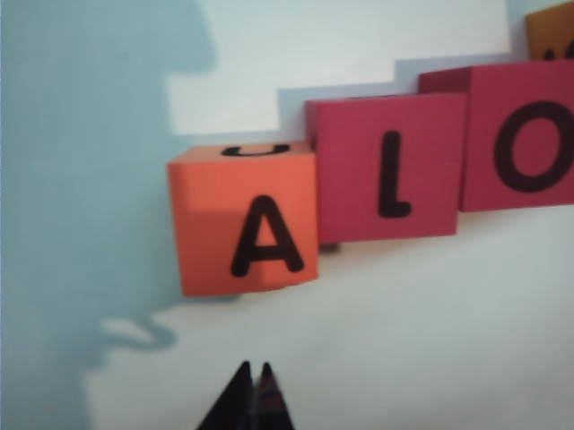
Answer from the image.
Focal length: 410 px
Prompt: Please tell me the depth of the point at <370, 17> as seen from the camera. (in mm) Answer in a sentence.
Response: Seen from the camera, the point at <370, 17> lies at a depth of 174 mm.

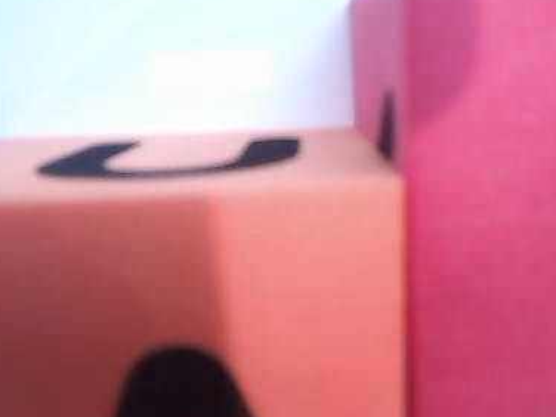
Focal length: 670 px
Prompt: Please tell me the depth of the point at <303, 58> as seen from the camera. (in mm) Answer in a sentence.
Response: Seen from the camera, the point at <303, 58> lies at a depth of 99 mm.

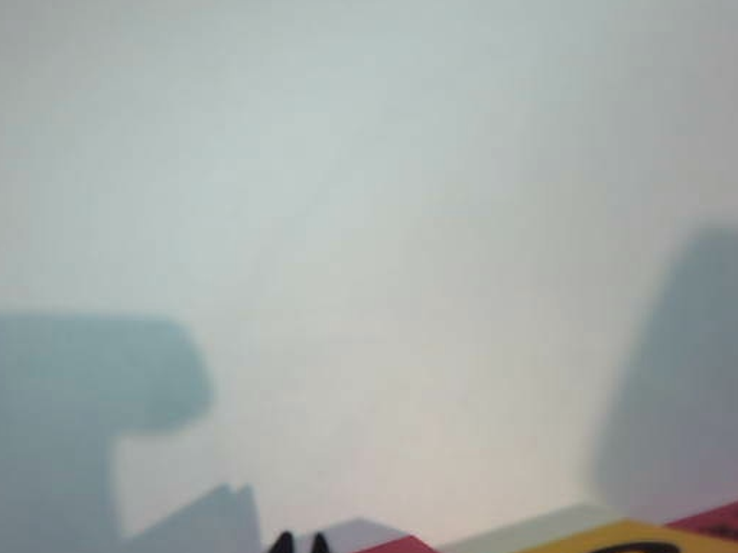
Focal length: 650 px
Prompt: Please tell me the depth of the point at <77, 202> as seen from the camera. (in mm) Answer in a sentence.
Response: Seen from the camera, the point at <77, 202> lies at a depth of 157 mm.

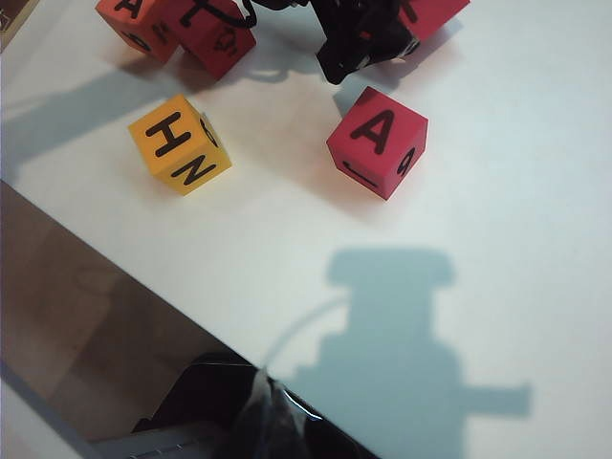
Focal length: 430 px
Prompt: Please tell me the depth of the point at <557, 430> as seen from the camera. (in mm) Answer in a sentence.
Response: Seen from the camera, the point at <557, 430> lies at a depth of 279 mm.

